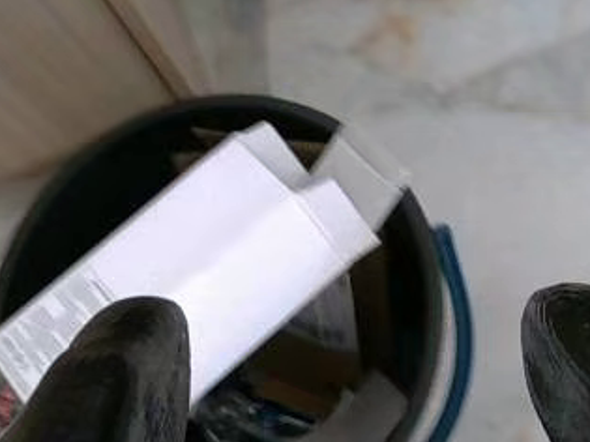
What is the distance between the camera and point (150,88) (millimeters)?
778 millimeters.
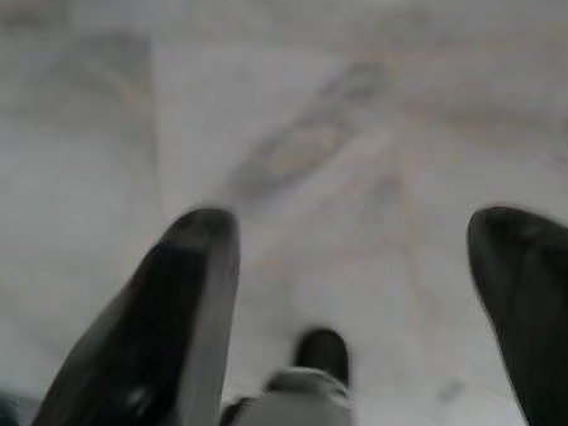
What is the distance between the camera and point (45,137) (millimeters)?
785 millimeters.
